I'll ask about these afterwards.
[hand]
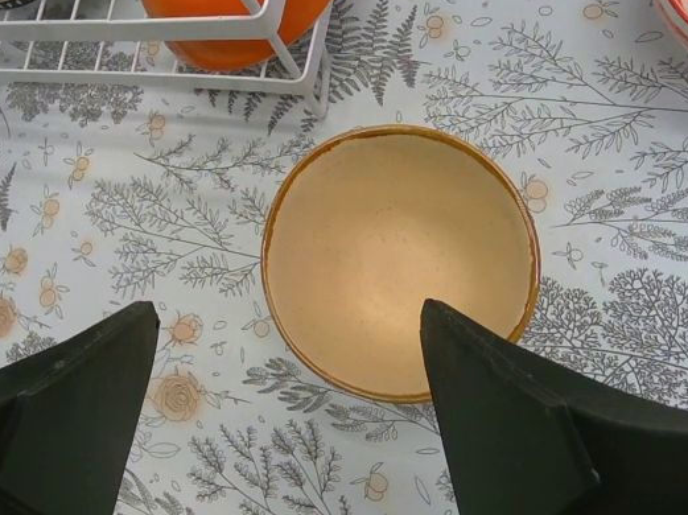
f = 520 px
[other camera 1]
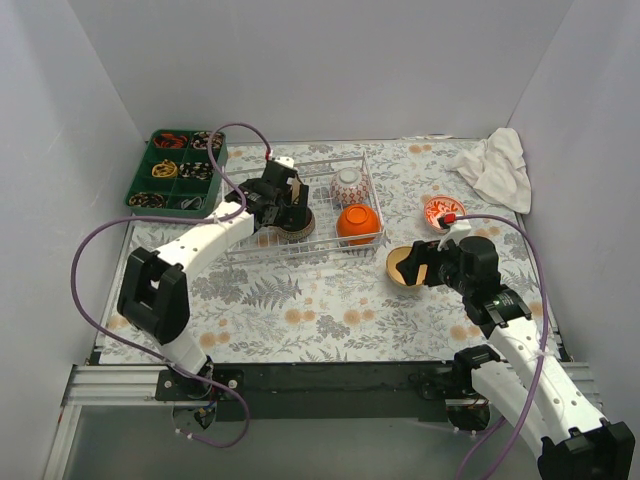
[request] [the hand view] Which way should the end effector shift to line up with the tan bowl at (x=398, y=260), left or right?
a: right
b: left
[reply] a: right
